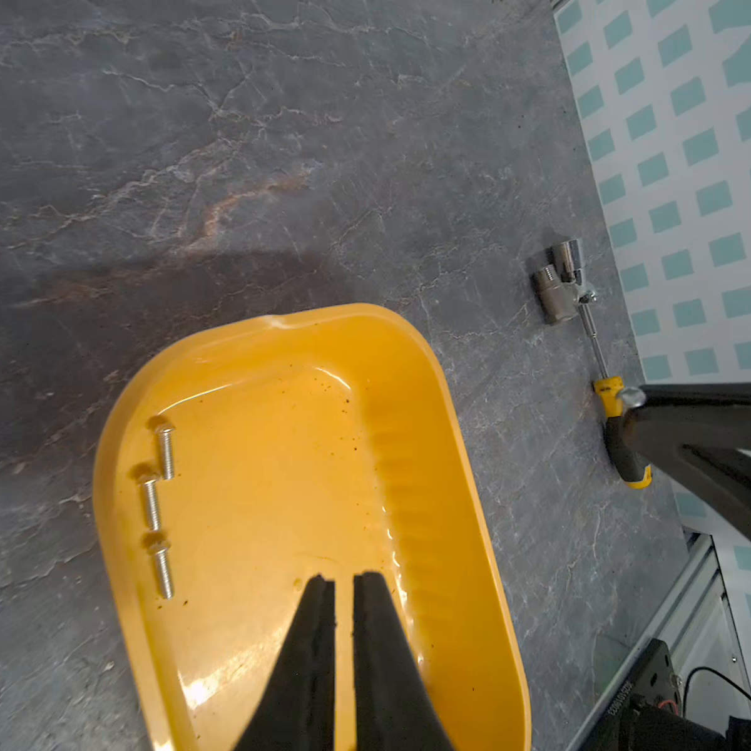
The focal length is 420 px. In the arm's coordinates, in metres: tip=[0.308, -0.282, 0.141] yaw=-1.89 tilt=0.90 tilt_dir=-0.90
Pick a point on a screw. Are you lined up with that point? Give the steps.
Screw: pixel (159, 549)
Spot straight below the gripper: (183, 538)
Gap right in the picture ≈ -0.011 m
Gap up in the picture ≈ -0.003 m
Picture right, in the arm's axes = (cos(yaw), sin(yaw)) = (cos(-1.89), sin(-1.89)) = (-0.314, -0.949)
Picture up, in the arm's axes = (-sin(yaw), cos(yaw)) = (0.949, -0.314)
Move = gap right × picture right + gap up × picture up = -0.011 × (-0.314, -0.949) + (-0.003) × (0.949, -0.314) = (0.001, 0.011) m
New position = tip + move = (0.308, -0.282) + (0.001, 0.011) = (0.309, -0.271) m
Length of the move = √(0.001² + 0.011²) = 0.011 m
Lined up (within 0.02 m)? 0.011 < 0.02, so yes
